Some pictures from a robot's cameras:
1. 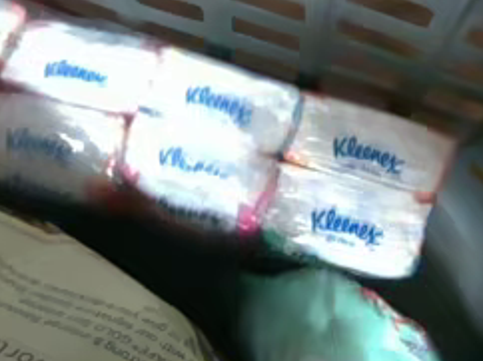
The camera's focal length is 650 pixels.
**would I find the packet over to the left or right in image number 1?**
Right

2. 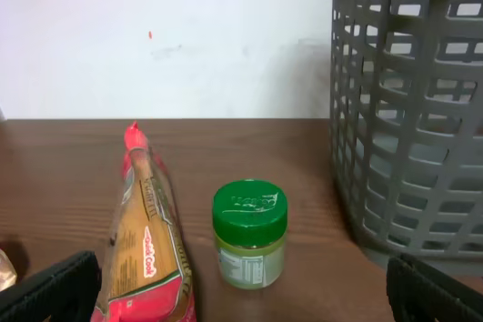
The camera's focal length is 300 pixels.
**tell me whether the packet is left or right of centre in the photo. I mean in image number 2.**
Left

